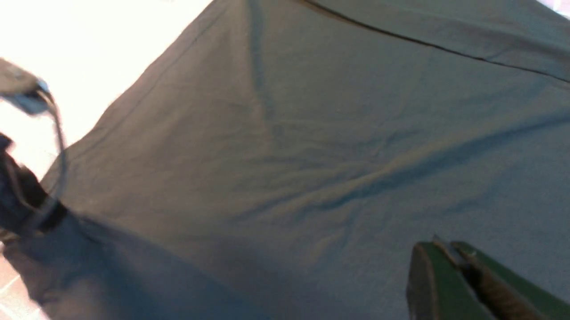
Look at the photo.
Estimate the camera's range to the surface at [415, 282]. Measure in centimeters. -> 9.4
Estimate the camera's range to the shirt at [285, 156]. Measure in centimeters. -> 44.6
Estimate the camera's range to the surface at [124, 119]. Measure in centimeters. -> 51.4
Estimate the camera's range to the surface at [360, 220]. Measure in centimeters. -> 39.4
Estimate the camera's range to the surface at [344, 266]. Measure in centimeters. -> 37.4
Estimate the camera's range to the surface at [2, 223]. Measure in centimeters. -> 35.4
